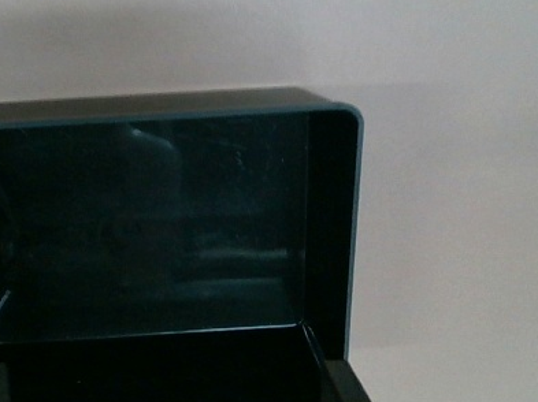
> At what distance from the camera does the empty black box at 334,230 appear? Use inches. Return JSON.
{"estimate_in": 14.5}
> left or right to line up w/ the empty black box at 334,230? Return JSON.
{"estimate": "right"}
